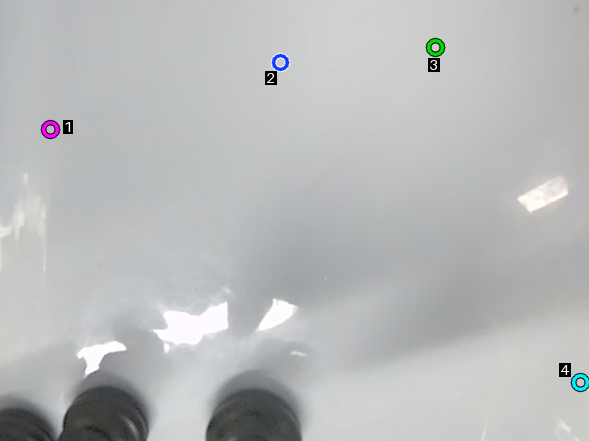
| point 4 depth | 0.124 metres |
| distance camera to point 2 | 0.103 metres |
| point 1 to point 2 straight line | 0.044 metres |
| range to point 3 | 0.101 metres |
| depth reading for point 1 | 0.109 metres |
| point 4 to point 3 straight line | 0.070 metres |
